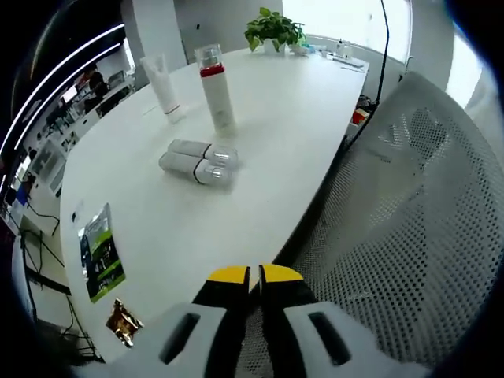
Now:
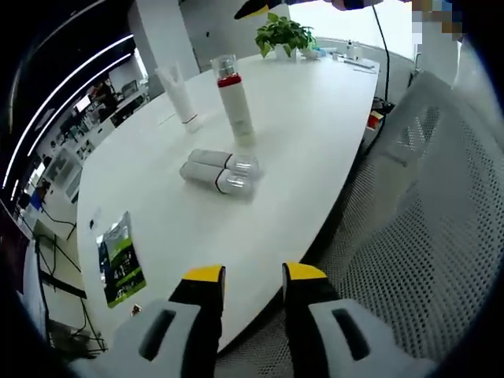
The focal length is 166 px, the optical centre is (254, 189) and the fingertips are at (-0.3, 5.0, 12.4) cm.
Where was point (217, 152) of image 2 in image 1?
[197, 142]
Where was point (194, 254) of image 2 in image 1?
[173, 246]
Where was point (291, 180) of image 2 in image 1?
[271, 172]
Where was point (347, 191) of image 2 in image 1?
[328, 186]
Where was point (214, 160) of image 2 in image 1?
[193, 150]
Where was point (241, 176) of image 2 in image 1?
[219, 166]
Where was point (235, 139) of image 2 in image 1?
[216, 130]
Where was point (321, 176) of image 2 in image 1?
[301, 169]
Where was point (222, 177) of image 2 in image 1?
[200, 167]
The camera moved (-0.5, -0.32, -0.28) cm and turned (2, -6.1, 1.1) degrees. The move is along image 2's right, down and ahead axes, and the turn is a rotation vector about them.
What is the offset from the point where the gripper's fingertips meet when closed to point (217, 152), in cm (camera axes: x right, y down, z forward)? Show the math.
Match in image 1: (197, 142)
Lens distortion: small
Without the rotation = (197, 142) rotated by (-2, 6.1, -1.1) degrees = (216, 150)
Parallax in y = 150 - 152 = -2 px, too small to triangulate
Depth by eye ≈ 25.3 cm
Right of the camera ≈ -5.9 cm
Down from the camera ≈ -5.8 cm
Offset = (right, down, depth) - fingertips = (-5.9, -5.8, 25.3) - (-0.3, 5.0, 12.4) = (-5.6, -10.8, 12.9) cm
Is that point where the fingertips would close? no
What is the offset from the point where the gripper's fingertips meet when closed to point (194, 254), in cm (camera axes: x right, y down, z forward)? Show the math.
Match in image 1: (173, 246)
Lens distortion: too large to triangulate
Depth by eye ≈ 18.6 cm
Right of the camera ≈ -7.5 cm
Down from the camera ≈ 8.2 cm
Offset = (right, down, depth) - fingertips = (-7.5, 8.2, 18.6) - (-0.3, 5.0, 12.4) = (-7.2, 3.2, 6.2) cm
Is that point where the fingertips would close? no
